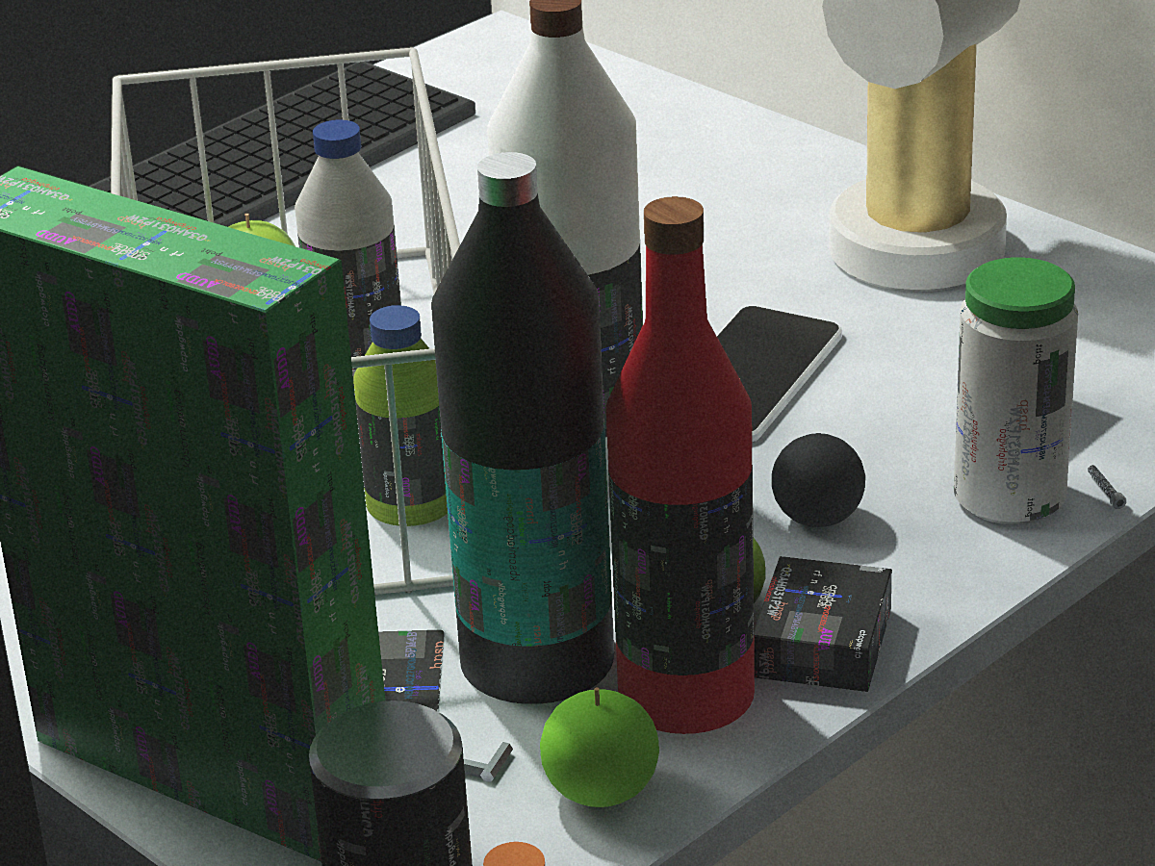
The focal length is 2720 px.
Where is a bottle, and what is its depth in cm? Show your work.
Location: (524, 448)
Opposite edges: (442, 434), (603, 421)
Apparent size = √((603 - 442)² + (434 - 421)²) = 162 px
Physical size ≈ 8.6 cm
Distance from the camera = focal length × physical size / apparent size = 2720 × 8.6 / 162 = 144.4 cm
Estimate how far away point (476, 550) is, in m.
1.46
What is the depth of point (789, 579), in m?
1.55
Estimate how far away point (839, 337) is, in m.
1.83
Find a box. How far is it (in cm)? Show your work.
Location: (822, 624)
Opposite edges: (759, 615), (884, 631)
Apparent size = √((884 - 759)² + (631 - 615)²) = 126 px
Physical size ≈ 7.0 cm
Distance from the camera = focal length × physical size / apparent size = 2720 × 7.0 / 126 = 151.1 cm
